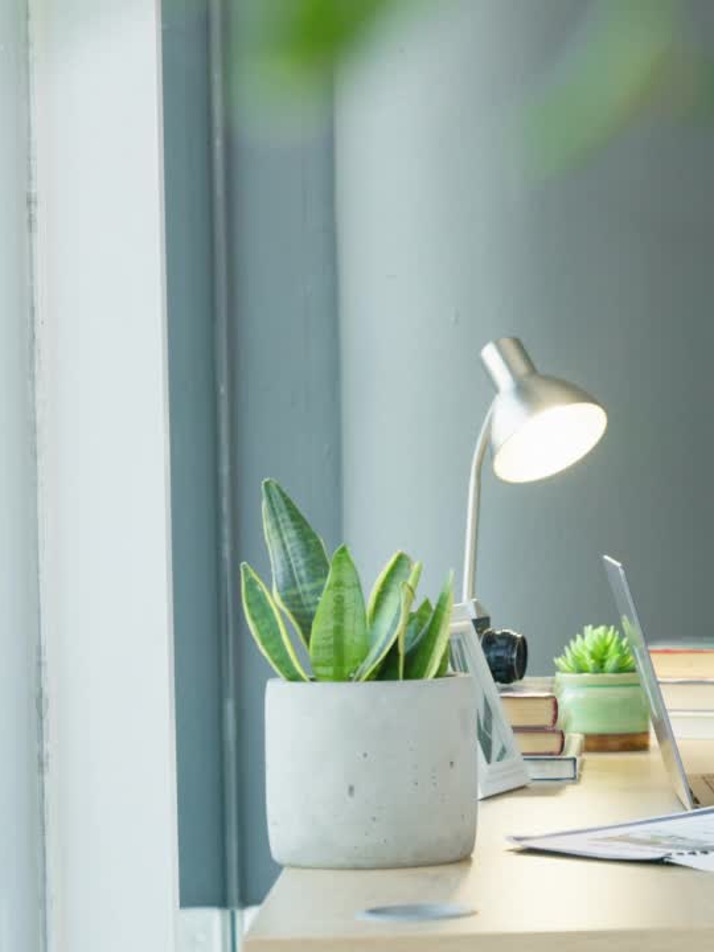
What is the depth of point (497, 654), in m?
3.472
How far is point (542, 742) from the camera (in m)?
3.312
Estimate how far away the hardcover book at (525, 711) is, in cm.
333.4
